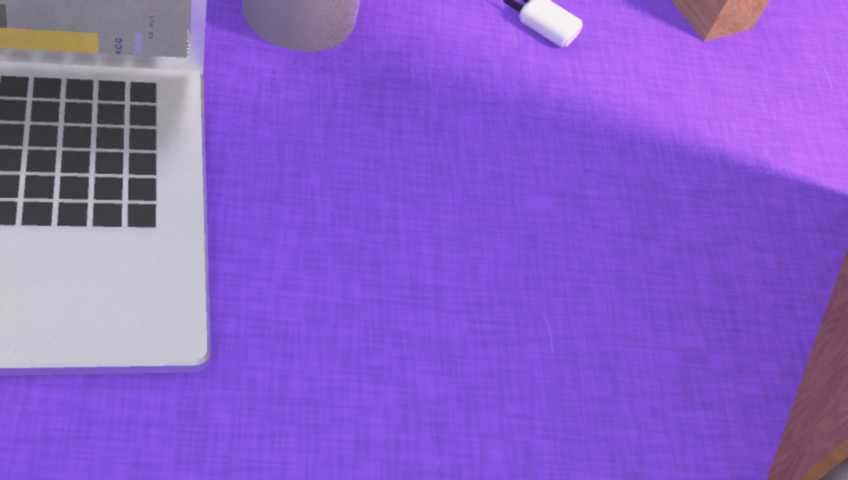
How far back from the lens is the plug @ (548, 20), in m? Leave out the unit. 0.804
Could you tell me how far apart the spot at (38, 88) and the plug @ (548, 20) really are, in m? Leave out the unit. 0.357
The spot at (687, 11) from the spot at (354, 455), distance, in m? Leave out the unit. 0.464
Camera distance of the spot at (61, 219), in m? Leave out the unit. 0.622
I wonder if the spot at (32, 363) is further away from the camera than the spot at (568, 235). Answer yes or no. no
